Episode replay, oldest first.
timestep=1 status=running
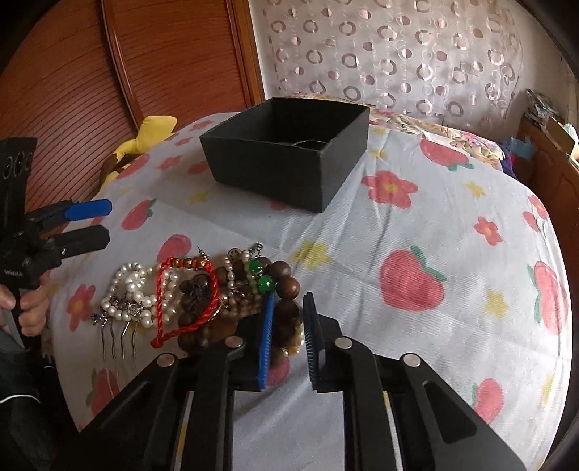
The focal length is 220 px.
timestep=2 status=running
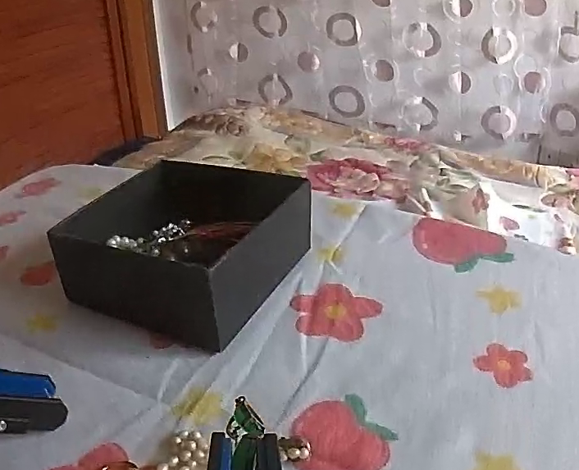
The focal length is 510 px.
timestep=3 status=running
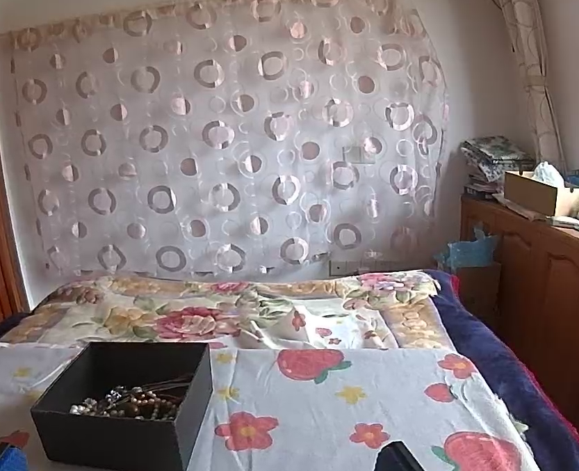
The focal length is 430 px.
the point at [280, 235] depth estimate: 2221 millimetres.
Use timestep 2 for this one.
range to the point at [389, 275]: 341 millimetres.
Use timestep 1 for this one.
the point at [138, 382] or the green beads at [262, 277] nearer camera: The point at [138, 382].
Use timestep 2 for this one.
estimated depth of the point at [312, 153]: 1315 millimetres.
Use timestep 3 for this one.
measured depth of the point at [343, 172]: 2165 millimetres.
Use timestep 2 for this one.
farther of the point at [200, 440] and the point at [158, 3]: The point at [158, 3].
